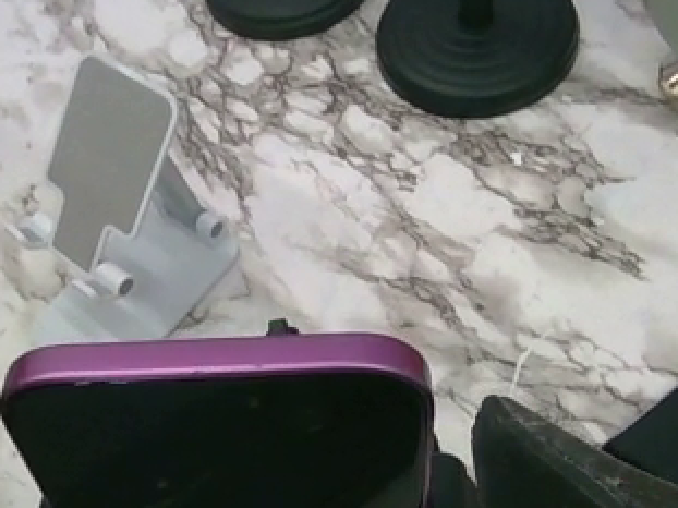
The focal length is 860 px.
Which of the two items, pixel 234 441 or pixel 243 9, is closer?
pixel 234 441

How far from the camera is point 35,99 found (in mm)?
535

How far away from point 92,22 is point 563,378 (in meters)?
0.38

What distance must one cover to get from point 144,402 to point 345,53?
1.363 feet

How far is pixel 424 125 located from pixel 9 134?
0.836ft

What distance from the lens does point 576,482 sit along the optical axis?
10.3 cm

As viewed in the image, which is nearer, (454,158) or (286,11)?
(454,158)

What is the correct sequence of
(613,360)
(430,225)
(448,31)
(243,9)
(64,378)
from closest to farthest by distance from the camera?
(64,378), (613,360), (430,225), (448,31), (243,9)

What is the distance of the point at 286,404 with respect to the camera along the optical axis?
0.13m

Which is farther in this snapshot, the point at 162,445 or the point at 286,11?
the point at 286,11

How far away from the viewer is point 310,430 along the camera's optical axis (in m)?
0.14

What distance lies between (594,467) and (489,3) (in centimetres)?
40.9

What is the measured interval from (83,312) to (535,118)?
264mm

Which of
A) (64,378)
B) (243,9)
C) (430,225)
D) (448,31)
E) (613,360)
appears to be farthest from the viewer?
(243,9)

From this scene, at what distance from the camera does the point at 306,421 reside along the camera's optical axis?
0.14 m

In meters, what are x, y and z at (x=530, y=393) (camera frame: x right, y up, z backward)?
(0.087, -0.064, -0.399)

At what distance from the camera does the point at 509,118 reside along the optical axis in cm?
48.1

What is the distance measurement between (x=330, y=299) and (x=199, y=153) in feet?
0.41

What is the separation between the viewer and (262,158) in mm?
488

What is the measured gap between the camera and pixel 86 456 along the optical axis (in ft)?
0.46

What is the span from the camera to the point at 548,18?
0.49m

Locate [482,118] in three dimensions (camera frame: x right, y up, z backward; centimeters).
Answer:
(7.7, 7.3, -48.3)

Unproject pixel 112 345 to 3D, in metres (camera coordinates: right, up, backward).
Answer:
(-0.035, -0.014, -0.130)
